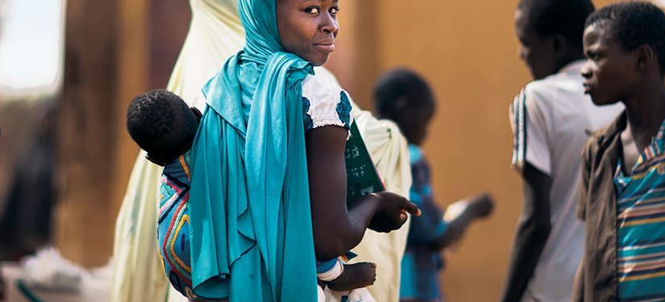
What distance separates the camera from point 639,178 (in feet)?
11.5

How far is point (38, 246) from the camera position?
1298cm

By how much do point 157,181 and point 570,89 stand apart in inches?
58.2

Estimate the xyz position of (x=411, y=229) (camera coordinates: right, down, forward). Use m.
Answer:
(0.37, 0.37, 5.40)

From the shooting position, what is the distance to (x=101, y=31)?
8.22 meters

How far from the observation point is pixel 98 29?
26.9 ft

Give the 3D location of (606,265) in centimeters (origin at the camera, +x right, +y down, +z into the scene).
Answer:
(83, 35, 350)

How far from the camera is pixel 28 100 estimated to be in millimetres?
28994

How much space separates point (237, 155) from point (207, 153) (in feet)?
0.24

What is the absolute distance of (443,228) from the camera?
18.1 feet

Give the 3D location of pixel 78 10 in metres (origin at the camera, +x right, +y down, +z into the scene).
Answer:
(-1.80, -1.00, 8.15)

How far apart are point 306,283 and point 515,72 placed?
905 cm

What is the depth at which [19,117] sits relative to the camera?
1055 inches

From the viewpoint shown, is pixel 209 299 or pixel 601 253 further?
pixel 601 253

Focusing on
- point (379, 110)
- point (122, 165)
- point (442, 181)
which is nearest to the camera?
point (379, 110)

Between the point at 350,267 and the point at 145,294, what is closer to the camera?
the point at 350,267

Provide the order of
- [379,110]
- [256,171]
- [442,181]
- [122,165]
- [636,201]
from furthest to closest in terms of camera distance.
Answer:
1. [442,181]
2. [122,165]
3. [379,110]
4. [636,201]
5. [256,171]

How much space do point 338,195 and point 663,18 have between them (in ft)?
4.69

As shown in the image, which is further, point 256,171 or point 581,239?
point 581,239

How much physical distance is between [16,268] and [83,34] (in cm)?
294

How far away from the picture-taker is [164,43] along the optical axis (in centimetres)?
867

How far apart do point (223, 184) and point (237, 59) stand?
1.23ft

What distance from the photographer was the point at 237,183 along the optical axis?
2.80m
